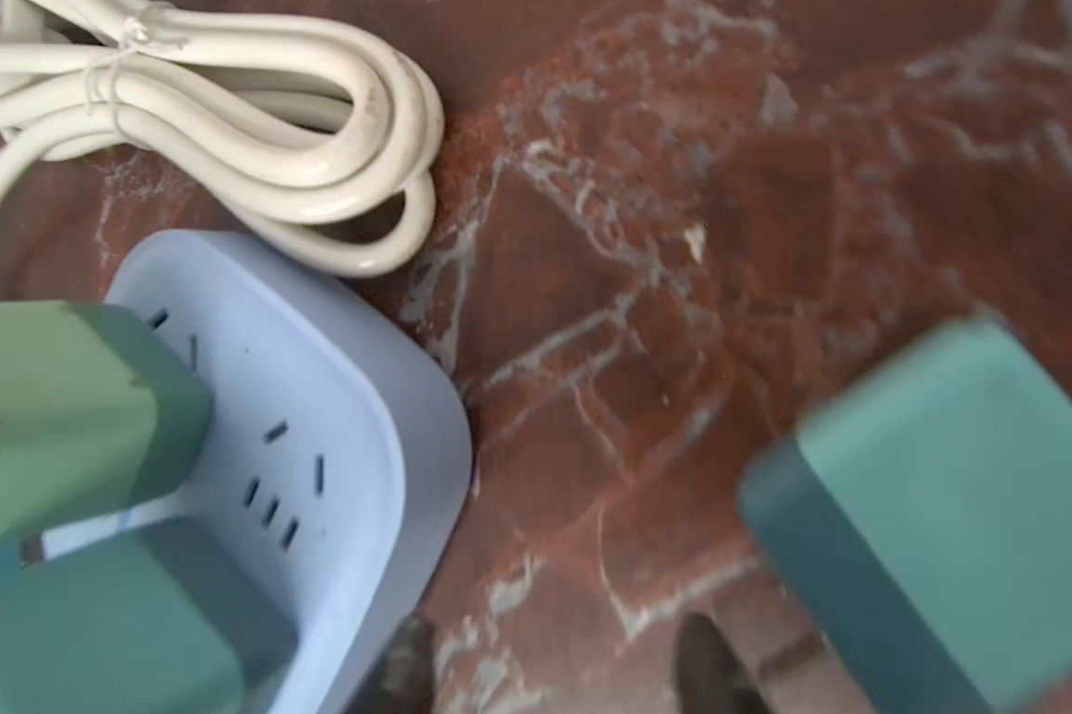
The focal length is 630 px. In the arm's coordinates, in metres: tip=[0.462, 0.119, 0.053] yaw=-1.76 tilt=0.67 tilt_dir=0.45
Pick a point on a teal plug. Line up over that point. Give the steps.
Teal plug: at (87, 677)
Spot straight below the gripper: (623, 552)
Error right in the image ≈ -0.066 m
Error up in the image ≈ -0.007 m
Image right, in the arm's axes = (cos(yaw), sin(yaw)) = (cos(-1.76), sin(-1.76)) = (-0.188, -0.982)
Image up, in the arm's axes = (-sin(yaw), cos(yaw)) = (0.982, -0.188)
Move = error right × image right + error up × image up = -0.066 × (-0.188, -0.982) + (-0.007) × (0.982, -0.188) = (0.006, 0.066) m
Goal = tip + move = (0.462, 0.119) + (0.006, 0.066) = (0.468, 0.185) m
Length of the move = √(0.006² + 0.066²) = 0.066 m
Already lined up (within 0.02 m)? 0.066 ≥ 0.02, so no
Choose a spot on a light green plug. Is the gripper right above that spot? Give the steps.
Light green plug: at (7, 419)
Spot straight below the gripper: (623, 552)
Error right in the image ≈ -0.083 m
Error up in the image ≈ 0.031 m
Image right, in the arm's axes = (cos(yaw), sin(yaw)) = (cos(-1.76), sin(-1.76)) = (-0.188, -0.982)
Image up, in the arm's axes = (-sin(yaw), cos(yaw)) = (0.982, -0.188)
Move = error right × image right + error up × image up = -0.083 × (-0.188, -0.982) + 0.031 × (0.982, -0.188) = (0.046, 0.076) m
Goal = tip + move = (0.462, 0.119) + (0.046, 0.076) = (0.508, 0.195) m
Length of the move = √(0.046² + 0.076²) = 0.089 m
Lined up (within 0.02 m)? 0.089 ≥ 0.02, so no
